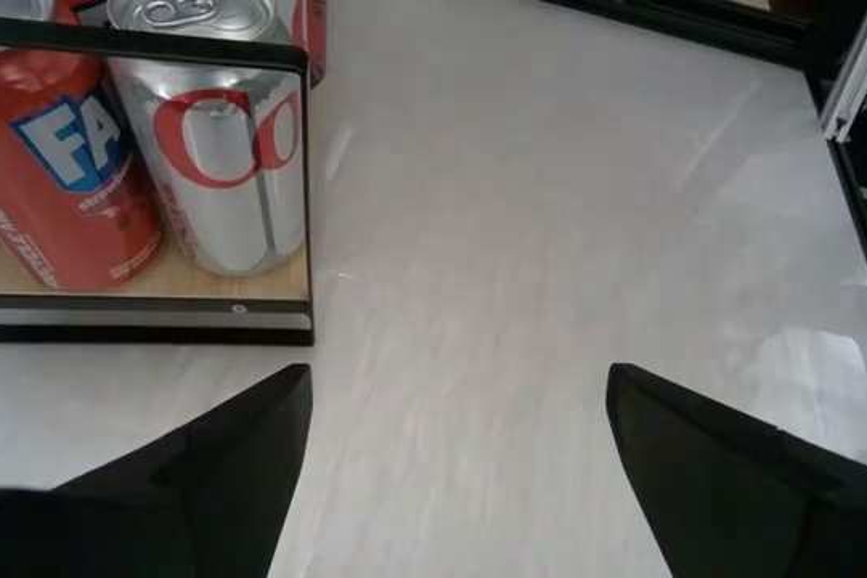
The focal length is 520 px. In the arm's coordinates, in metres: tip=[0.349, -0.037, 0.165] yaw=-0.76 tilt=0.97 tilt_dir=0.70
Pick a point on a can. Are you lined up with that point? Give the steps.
Can: pixel (5, 109)
Where the gripper would land, going straight down: (374, 536)
Gap right in the image ≈ -0.132 m
Gap up in the image ≈ 0.088 m
Image right, in the arm's axes = (cos(yaw), sin(yaw)) = (cos(-0.76), sin(-0.76)) = (0.725, -0.689)
Image up, in the arm's axes = (-sin(yaw), cos(yaw)) = (0.689, 0.725)
Move = gap right × image right + gap up × image up = -0.132 × (0.725, -0.689) + 0.088 × (0.689, 0.725) = (-0.035, 0.155) m
Target = tip + move = (0.349, -0.037) + (-0.035, 0.155) = (0.314, 0.118) m
Distance to move = √((-0.035)² + 0.155²) = 0.159 m
Lined up (within 0.02 m)? 0.159 ≥ 0.02, so no
